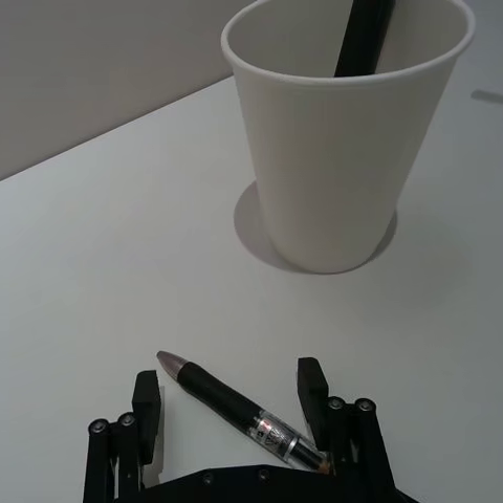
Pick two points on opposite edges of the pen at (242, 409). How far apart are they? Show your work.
Real size: about 1.2 cm
Opposite edges: (232, 424), (249, 399)
Apparent size = sqrt((249 - 232)^2 + (424 - 399)^2) = 30 px
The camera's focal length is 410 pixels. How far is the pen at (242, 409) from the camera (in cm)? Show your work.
Depth = focal length * real size / apparent size = 410 * 1.2 / 30 = 16.4 cm
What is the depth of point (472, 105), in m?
0.304
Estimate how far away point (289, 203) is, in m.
0.184
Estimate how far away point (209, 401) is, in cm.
17.6
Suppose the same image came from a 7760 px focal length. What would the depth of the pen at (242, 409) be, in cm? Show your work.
Depth = focal length * real size / apparent size = 7760 * 1.2 / 30 = 310.4 cm
